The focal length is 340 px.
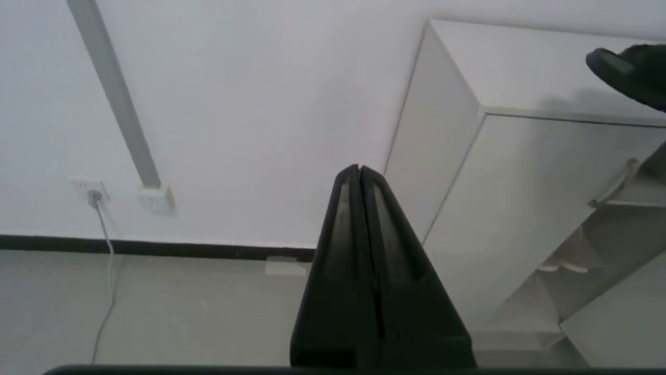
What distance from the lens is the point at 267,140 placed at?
72.8 cm

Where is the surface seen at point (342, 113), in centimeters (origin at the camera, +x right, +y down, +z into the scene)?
(2.2, -15.4, 68.4)

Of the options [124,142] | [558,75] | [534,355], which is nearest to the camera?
[558,75]

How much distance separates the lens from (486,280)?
2.093ft

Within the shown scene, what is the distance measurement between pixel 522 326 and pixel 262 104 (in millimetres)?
829

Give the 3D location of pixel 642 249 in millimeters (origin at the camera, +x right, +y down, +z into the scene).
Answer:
(622, 120, 676)

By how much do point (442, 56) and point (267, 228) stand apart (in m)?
0.65

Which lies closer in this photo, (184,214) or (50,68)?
(50,68)

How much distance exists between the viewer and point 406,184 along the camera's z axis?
0.62 m

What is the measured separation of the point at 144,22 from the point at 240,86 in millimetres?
179

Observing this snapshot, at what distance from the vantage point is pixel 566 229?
528mm

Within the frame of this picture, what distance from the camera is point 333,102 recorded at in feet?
2.18

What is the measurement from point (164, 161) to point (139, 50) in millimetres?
256

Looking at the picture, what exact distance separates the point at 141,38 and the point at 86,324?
760mm

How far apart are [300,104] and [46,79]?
0.47 metres

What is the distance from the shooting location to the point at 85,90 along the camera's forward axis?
64.0 cm

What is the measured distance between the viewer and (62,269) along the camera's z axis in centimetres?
97.4

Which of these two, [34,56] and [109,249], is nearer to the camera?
[34,56]

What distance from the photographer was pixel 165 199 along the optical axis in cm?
82.3

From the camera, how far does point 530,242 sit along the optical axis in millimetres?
546

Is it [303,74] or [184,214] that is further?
[184,214]

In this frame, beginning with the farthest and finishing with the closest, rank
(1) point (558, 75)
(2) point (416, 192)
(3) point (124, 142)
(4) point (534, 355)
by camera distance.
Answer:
(4) point (534, 355)
(3) point (124, 142)
(2) point (416, 192)
(1) point (558, 75)

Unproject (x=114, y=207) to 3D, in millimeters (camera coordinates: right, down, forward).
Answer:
(-563, 47, 882)
